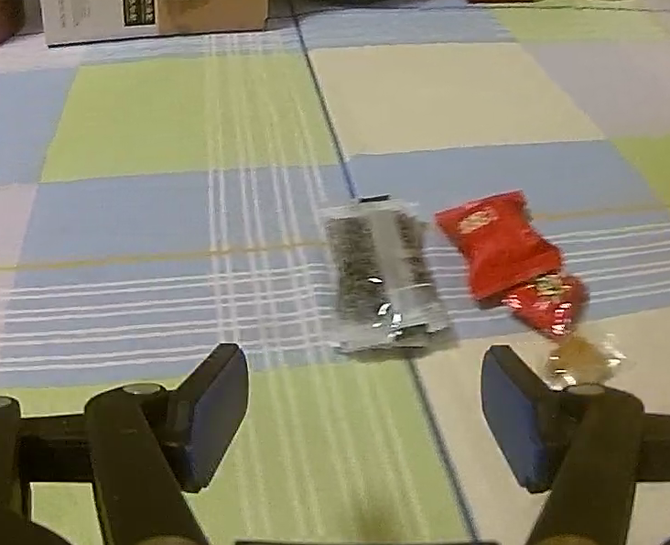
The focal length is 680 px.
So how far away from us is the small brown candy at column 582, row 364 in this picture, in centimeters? It's about 27.0 cm away.
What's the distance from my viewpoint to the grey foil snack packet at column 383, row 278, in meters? Looks like 0.296 m.
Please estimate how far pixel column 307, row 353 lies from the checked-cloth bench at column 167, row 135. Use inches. Best guess: 7.5 in.
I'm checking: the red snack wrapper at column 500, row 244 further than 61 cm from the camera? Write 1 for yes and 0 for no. 0
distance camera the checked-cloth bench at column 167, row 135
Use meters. I'd estimate 0.410 m.
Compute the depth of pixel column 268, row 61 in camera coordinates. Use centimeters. Somewhere near 48.5 cm.
